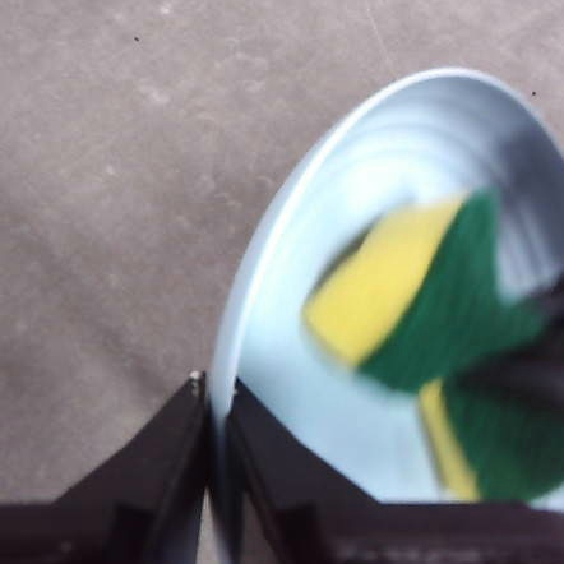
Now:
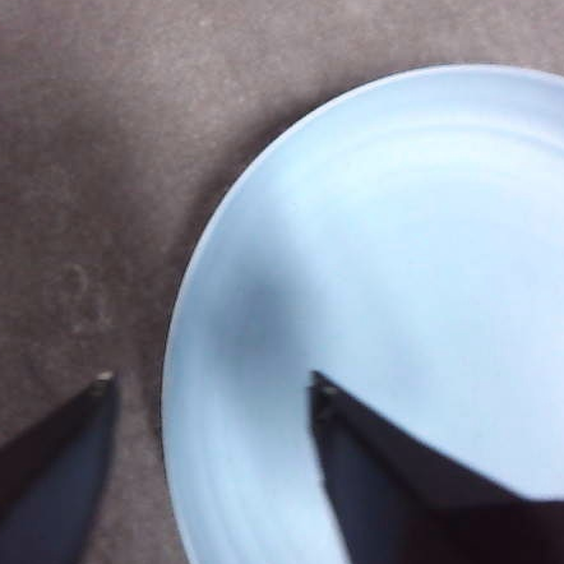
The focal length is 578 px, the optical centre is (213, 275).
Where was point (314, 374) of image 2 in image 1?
on the gripper
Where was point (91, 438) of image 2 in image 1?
on the gripper
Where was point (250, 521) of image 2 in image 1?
out of view
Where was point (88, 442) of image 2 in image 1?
on the gripper
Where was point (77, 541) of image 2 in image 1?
on the gripper
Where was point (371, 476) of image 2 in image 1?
on the gripper
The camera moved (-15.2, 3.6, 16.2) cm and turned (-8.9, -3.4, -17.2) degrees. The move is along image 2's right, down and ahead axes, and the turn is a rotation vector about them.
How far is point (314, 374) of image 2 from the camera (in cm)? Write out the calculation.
Same point in image 1: it moves with the camera, so can't triangulate
Estimated depth ≈ 14.9 cm
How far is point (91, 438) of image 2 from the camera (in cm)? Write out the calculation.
Same point in image 1: it moves with the camera, so can't triangulate
Estimated depth ≈ 10.8 cm
